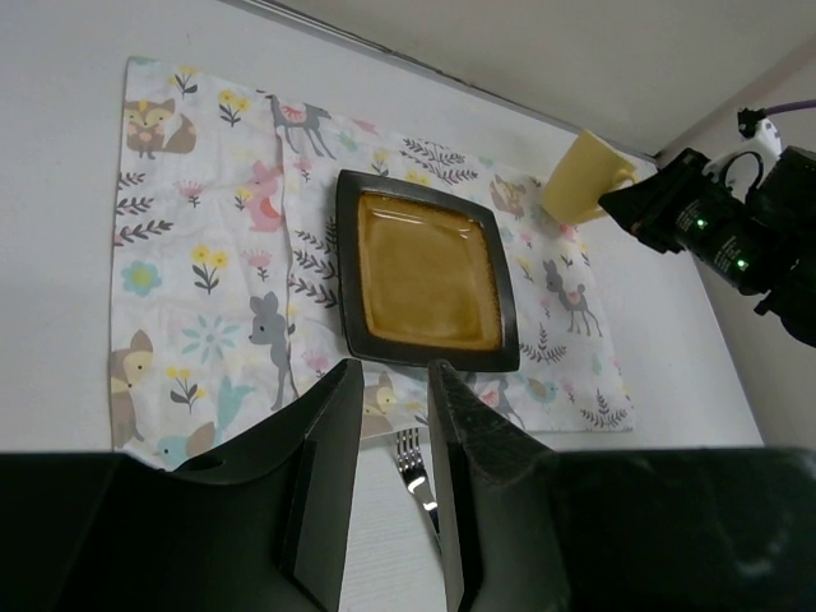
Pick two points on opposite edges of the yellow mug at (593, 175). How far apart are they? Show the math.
Real span ≈ 10.0 cm
Edge pixels: (558, 219), (614, 150)
Apparent span = √((614 − 558)² + (219 − 150)²) = 89 px
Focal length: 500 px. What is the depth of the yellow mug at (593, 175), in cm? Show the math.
Distance from the camera = focal length × real span ÷ apparent span = 500 × 10.0 ÷ 89 = 56.2 cm
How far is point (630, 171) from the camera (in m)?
0.581
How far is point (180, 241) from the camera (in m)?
0.388
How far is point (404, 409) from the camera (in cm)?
43.0
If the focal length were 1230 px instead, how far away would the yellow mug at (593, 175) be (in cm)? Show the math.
Distance from the camera = focal length × real span ÷ apparent span = 1230 × 10.0 ÷ 89 = 138.2 cm
